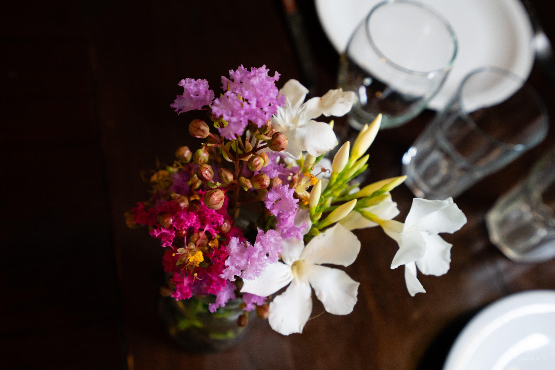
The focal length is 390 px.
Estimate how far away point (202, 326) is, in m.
0.382
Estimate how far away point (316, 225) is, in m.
0.251
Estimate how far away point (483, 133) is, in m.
0.582
